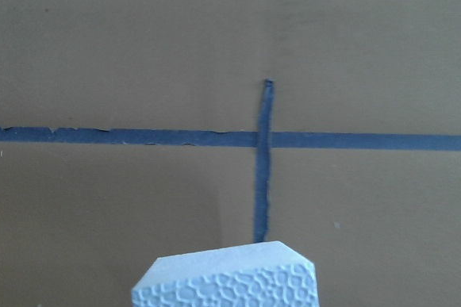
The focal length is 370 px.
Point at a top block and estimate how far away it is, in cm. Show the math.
Position in the image: (240, 303)
Edges: (132, 301), (317, 301)
Span in pixels = 317 - 132 = 185 px
Physical span ≈ 6.8 cm
Distance = focal length * physical span / span in pixels = 370 * 6.8 / 185 = 13.6 cm
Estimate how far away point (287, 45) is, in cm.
23.4
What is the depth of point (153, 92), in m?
0.23
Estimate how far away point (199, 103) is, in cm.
23.4
